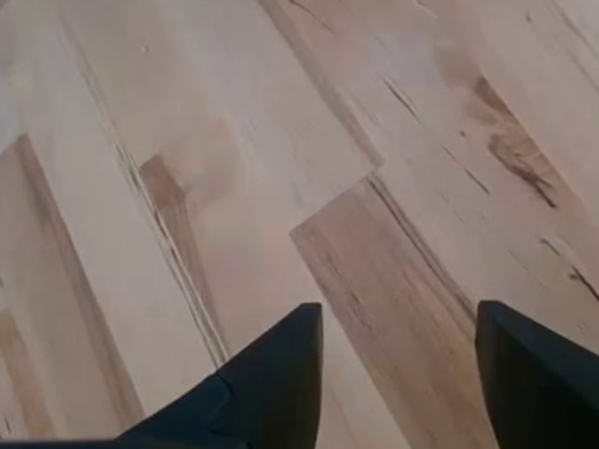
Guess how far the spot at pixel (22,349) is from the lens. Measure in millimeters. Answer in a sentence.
From the lens, the spot at pixel (22,349) is about 252 millimeters away.

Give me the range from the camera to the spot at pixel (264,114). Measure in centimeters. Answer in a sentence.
From where the picture was taken, the spot at pixel (264,114) is about 21.7 centimeters away.

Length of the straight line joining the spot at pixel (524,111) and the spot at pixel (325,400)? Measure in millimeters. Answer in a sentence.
The 3D distance between the spot at pixel (524,111) and the spot at pixel (325,400) comes to 119 millimeters.

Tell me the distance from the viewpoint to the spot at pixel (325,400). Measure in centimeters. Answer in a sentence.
In camera coordinates, the spot at pixel (325,400) has a depth of 19.0 centimeters.

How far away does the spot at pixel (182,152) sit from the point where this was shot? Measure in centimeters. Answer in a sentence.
The camera is separated from the spot at pixel (182,152) by 23.1 centimeters.

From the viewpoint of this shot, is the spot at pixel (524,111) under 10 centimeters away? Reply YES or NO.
NO.

